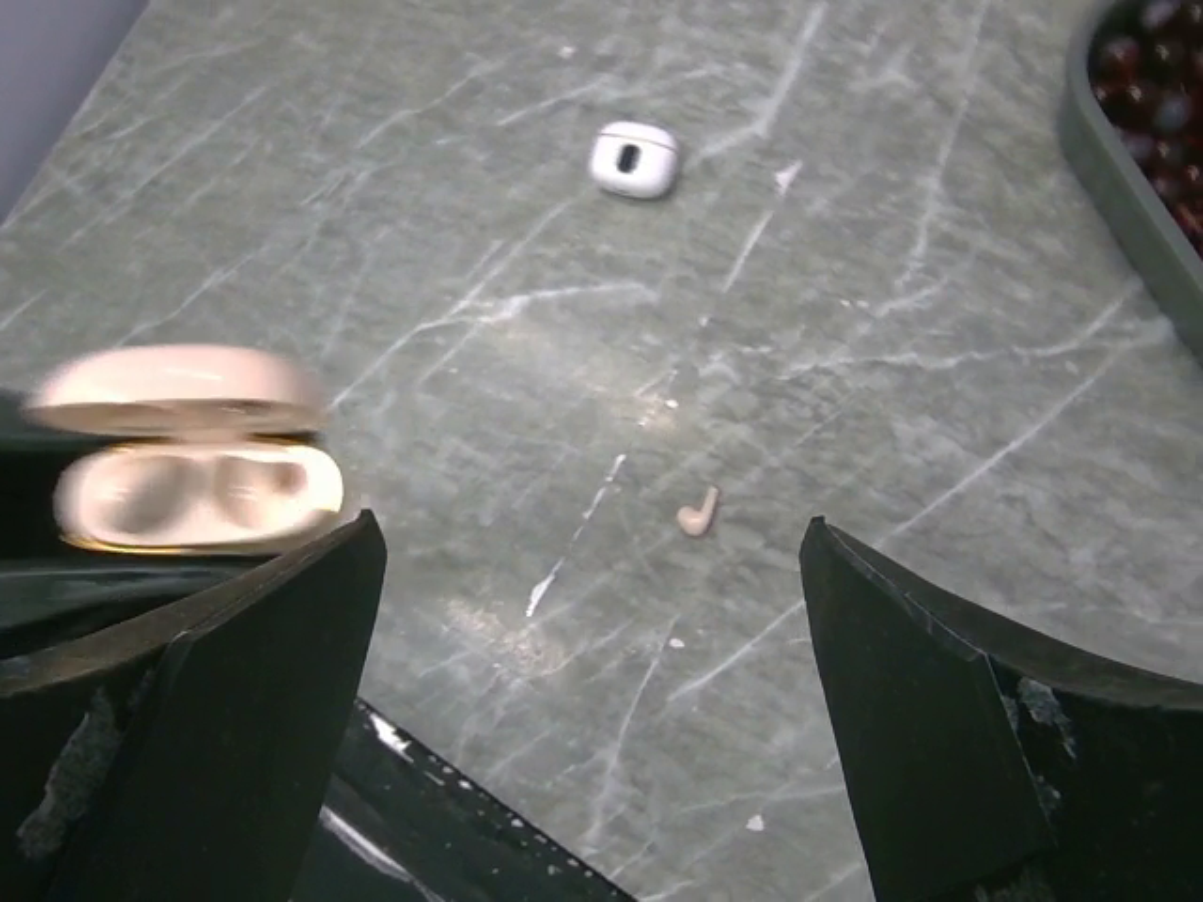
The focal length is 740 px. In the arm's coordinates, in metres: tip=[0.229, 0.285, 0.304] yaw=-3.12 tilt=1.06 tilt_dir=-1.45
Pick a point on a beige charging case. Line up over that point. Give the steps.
Beige charging case: pixel (202, 483)
Where the gripper would land: (702, 562)
Offset right in the image ≈ -0.080 m
Offset up in the image ≈ 0.012 m
Image right, in the arm's axes = (cos(yaw), sin(yaw)) = (cos(-3.12), sin(-3.12)) = (-1.000, -0.022)
Image up, in the arm's axes = (-sin(yaw), cos(yaw)) = (0.022, -1.000)
Move = offset right · image right + offset up · image up = -0.080 · (-1.000, -0.022) + 0.012 · (0.022, -1.000) = (0.080, -0.010) m
Goal = tip + move = (0.229, 0.285) + (0.080, -0.010) = (0.309, 0.275) m
Distance to move = √(0.080² + (-0.010)²) = 0.081 m
Lined up before the move (within 0.02 m)? 0.081 ≥ 0.02, so no
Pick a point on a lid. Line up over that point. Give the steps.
Lid: pixel (156, 389)
Where the gripper would land: (702, 562)
Offset right in the image ≈ -0.076 m
Offset up in the image ≈ 0.028 m
Image right, in the arm's axes = (cos(yaw), sin(yaw)) = (cos(-3.12), sin(-3.12)) = (-1.000, -0.022)
Image up, in the arm's axes = (-sin(yaw), cos(yaw)) = (0.022, -1.000)
Move = offset right · image right + offset up · image up = -0.076 · (-1.000, -0.022) + 0.028 · (0.022, -1.000) = (0.077, -0.026) m
Goal = tip + move = (0.229, 0.285) + (0.077, -0.026) = (0.306, 0.259) m
Distance to move = √(0.077² + (-0.026)²) = 0.081 m
Lined up before the move (within 0.02 m)? 0.081 ≥ 0.02, so no
